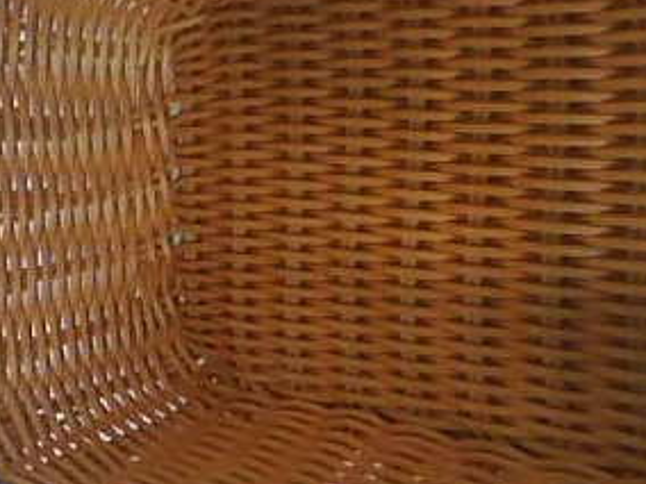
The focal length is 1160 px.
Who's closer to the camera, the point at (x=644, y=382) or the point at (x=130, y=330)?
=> point at (x=644, y=382)
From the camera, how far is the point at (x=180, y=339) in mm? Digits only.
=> 390
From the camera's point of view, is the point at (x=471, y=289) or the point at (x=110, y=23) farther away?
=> point at (x=110, y=23)
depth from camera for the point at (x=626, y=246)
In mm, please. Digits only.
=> 280
